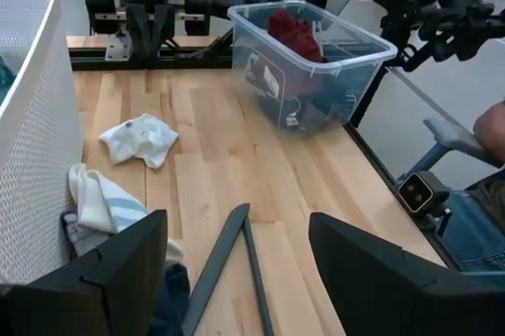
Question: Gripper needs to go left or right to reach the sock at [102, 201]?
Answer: left

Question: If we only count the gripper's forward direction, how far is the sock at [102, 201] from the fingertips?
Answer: ~231 millimetres

